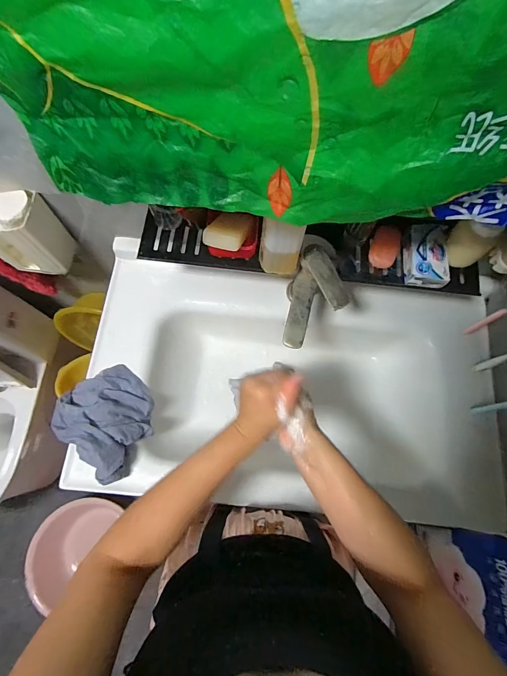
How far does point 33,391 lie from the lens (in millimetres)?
1002

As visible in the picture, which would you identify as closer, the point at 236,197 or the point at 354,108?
the point at 354,108

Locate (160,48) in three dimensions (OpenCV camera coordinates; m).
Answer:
(-0.064, -0.199, 0.235)

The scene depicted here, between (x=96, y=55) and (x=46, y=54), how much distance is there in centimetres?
3.6

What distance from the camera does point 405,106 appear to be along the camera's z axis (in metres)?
0.25

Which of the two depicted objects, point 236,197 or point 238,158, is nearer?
point 238,158

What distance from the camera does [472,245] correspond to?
20.95 inches

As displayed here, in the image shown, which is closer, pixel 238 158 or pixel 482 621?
pixel 238 158

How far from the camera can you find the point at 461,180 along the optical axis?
292mm

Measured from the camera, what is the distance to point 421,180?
300mm

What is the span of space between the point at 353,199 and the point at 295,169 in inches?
2.57

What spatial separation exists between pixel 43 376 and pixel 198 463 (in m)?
0.86

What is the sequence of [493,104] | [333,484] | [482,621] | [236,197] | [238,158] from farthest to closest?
[482,621] → [333,484] → [236,197] → [238,158] → [493,104]

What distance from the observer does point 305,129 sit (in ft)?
0.90

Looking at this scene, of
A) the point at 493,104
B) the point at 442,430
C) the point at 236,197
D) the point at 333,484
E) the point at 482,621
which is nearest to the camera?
the point at 493,104

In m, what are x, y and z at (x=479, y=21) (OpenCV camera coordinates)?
(0.129, -0.180, 0.193)

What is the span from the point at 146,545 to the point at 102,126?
0.42m

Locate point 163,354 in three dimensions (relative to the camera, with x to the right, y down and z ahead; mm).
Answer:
(-196, 37, 712)

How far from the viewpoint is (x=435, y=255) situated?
0.54m

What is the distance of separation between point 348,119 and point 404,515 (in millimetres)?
698

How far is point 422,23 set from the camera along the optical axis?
7.67 inches

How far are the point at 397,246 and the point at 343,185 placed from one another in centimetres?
30.5

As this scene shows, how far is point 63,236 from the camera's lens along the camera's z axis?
0.68 m
